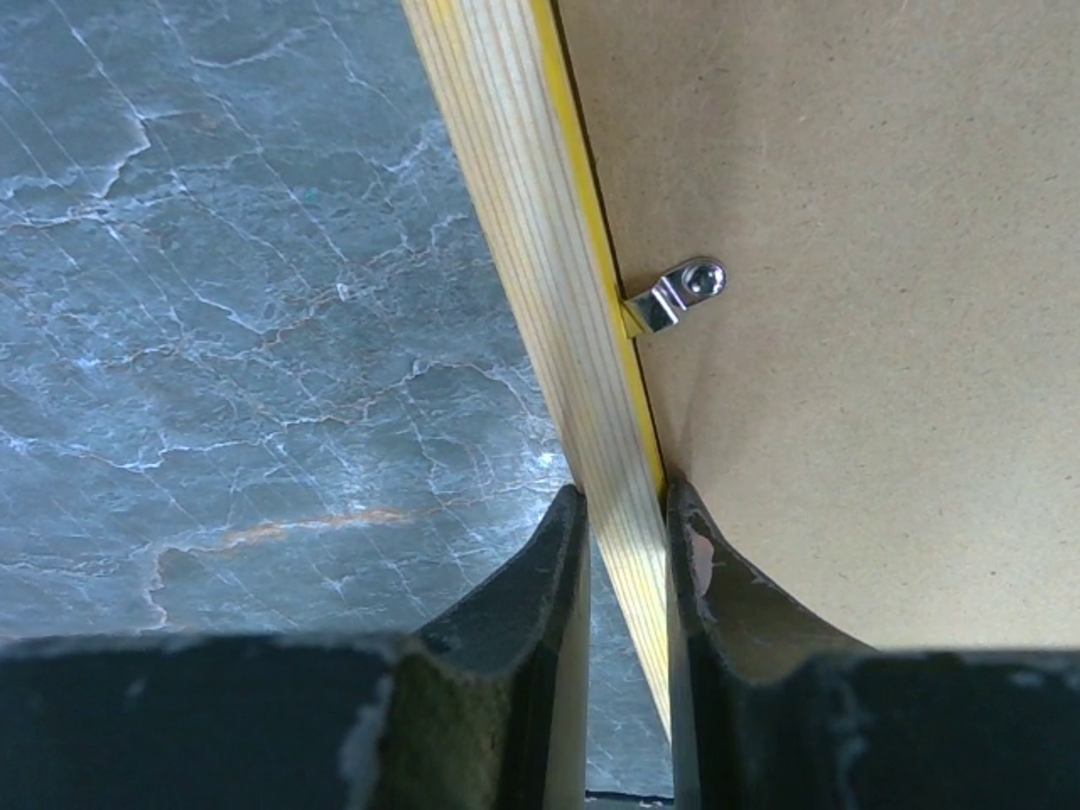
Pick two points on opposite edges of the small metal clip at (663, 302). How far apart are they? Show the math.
Real size ≈ 2.0 cm
Edges: (628, 327), (719, 264)
Apparent size = √((719 − 628)² + (327 − 264)²) = 111 px
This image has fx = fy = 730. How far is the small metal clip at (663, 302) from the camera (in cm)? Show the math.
Distance = focal length × real size / apparent size = 730 × 2.0 / 111 = 13.2 cm
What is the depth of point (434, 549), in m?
0.184
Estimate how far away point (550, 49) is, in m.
0.098
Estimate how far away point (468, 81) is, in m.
0.098
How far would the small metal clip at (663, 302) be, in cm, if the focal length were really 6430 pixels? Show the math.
Distance = focal length × real size / apparent size = 6430 × 2.0 / 111 = 115.9 cm
